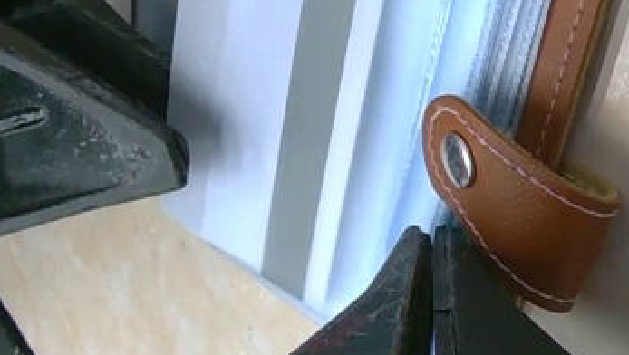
From the camera, how far is the surface at (x=522, y=191) in millimeters? Format: JSON
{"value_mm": 124}
From the camera, how far is the surface at (x=577, y=299) in millimeters? Format: JSON
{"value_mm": 135}
From the camera, how far is the surface at (x=412, y=6) in millimeters? Format: JSON
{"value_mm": 140}
From the camera, how far is the surface at (x=493, y=230) in millimeters? Format: JSON
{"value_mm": 130}
From the camera, how far is the surface at (x=497, y=42) in millimeters? Format: JSON
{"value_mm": 130}
